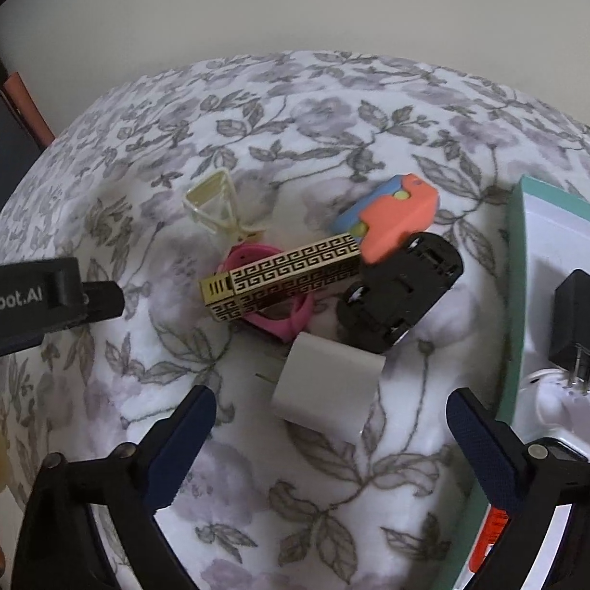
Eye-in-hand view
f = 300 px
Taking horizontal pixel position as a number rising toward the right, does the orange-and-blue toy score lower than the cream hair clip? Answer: No
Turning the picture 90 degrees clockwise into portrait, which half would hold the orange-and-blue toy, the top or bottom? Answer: Bottom
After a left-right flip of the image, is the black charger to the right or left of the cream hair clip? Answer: Left
